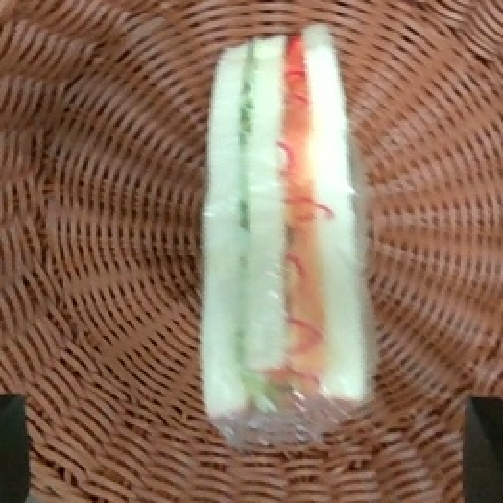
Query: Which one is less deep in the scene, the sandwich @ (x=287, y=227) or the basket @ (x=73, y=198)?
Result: It's the sandwich.
